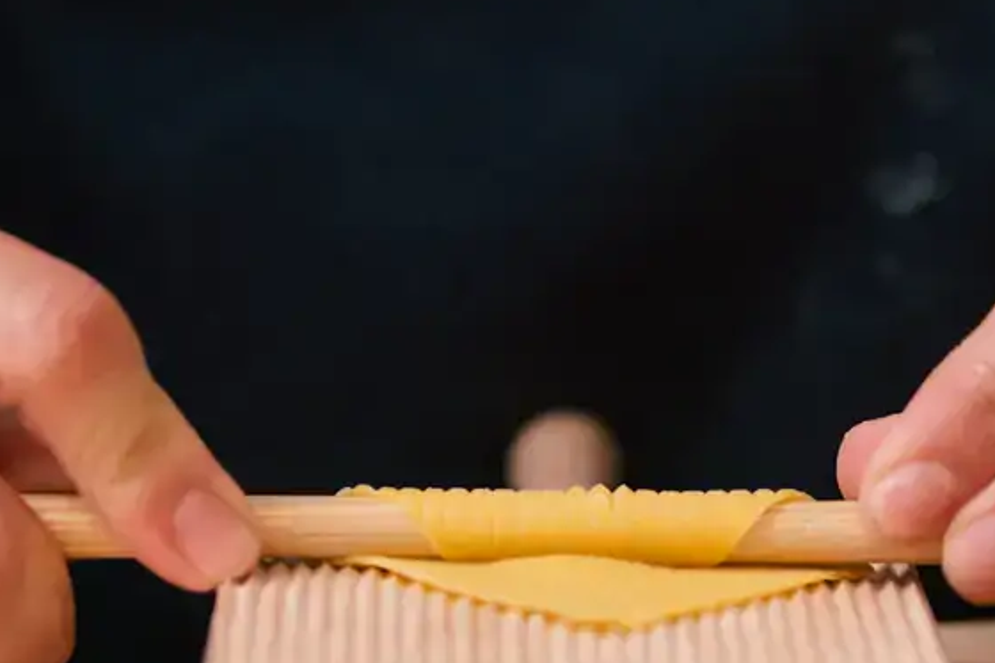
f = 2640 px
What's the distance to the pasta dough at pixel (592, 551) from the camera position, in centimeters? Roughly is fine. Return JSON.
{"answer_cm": 42}

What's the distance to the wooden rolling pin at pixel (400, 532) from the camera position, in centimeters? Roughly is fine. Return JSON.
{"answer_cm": 42}

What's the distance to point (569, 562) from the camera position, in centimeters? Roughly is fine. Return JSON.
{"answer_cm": 42}

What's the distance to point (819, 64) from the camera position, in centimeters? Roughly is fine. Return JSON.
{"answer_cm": 59}

